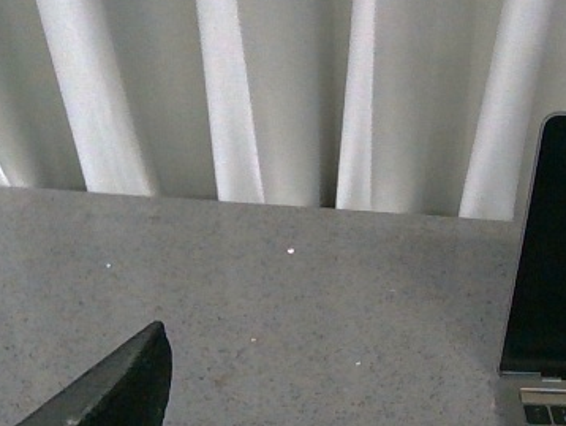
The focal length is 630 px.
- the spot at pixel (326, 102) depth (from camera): 0.63 metres
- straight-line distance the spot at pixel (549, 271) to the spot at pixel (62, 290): 0.40 metres
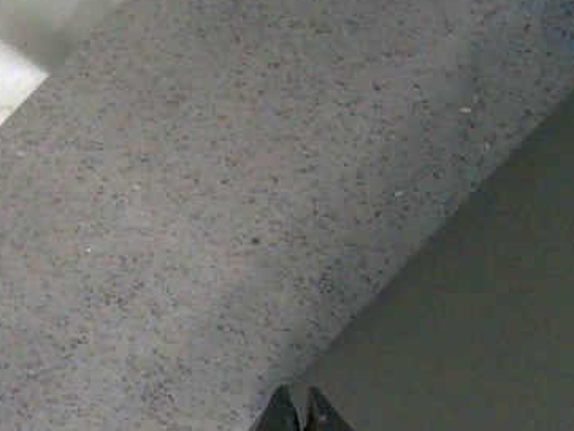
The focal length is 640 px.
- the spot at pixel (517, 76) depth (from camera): 0.30 metres
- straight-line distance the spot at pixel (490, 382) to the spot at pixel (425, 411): 0.03 metres
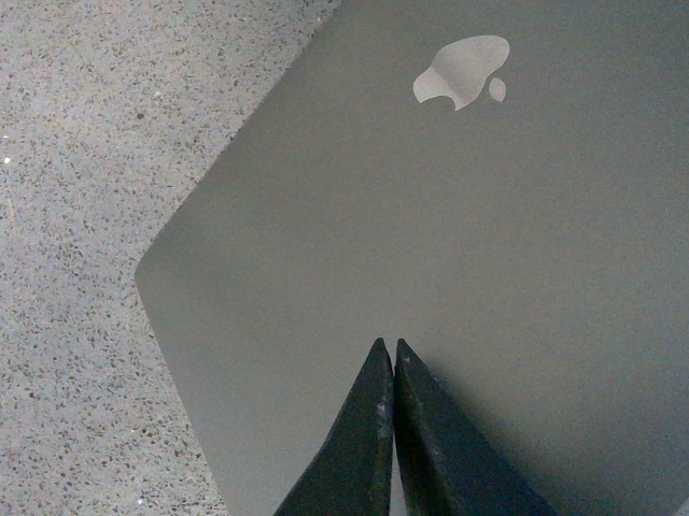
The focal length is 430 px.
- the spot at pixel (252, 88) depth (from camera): 0.23 metres
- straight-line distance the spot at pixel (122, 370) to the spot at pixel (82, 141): 0.13 metres
